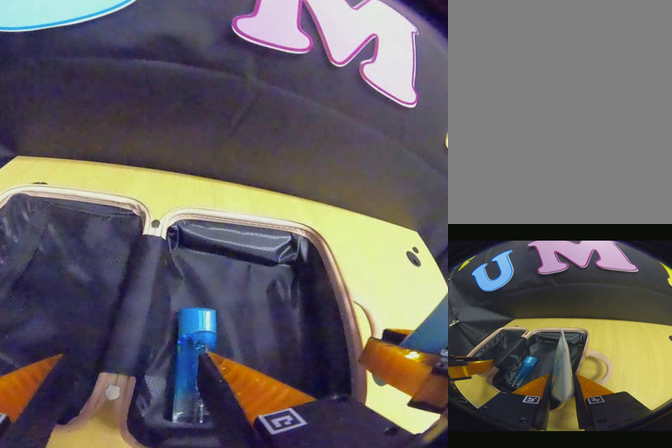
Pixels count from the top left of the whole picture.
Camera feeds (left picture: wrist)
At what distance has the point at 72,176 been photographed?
45.5 centimetres

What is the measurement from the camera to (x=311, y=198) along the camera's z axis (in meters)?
0.579

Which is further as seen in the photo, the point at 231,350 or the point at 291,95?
the point at 291,95

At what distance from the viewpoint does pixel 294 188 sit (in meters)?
0.554

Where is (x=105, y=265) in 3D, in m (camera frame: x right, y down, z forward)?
(-0.126, 0.050, 0.262)

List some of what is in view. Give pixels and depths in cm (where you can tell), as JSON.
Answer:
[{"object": "pale wood-grain bench", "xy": [378, 244]}, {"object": "open suitcase", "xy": [24, 293], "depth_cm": 20.4}, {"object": "slim blue bottle", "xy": [193, 359]}]

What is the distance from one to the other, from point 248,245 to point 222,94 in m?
0.254

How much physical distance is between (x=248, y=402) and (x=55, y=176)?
0.523 metres

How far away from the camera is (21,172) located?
42.6 centimetres

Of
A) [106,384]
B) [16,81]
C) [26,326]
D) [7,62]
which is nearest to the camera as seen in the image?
[106,384]

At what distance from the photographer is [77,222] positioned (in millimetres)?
294

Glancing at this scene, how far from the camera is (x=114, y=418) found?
12.6 cm

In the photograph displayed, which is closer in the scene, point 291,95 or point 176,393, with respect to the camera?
point 176,393

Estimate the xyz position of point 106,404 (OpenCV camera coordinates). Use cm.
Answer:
(-7.0, 14.3, 13.1)

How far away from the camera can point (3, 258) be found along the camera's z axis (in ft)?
0.727

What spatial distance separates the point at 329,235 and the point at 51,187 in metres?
0.499

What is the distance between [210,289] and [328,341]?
163 millimetres

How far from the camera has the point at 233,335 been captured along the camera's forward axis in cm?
27.5
